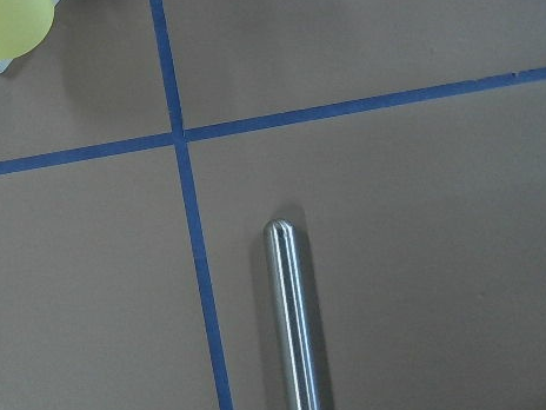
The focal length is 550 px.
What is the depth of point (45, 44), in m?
0.421
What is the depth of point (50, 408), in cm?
40.6
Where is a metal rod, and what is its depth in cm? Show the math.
Location: (305, 408)
Edge pixels: (278, 339), (310, 335)
Size in pixels = √((310 − 278)² + (339 − 335)²) = 32 px
Real size ≈ 2.3 cm
Distance = focal length × real size ÷ size in pixels = 550 × 2.3 ÷ 32 = 39.5 cm
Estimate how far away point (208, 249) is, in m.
0.414
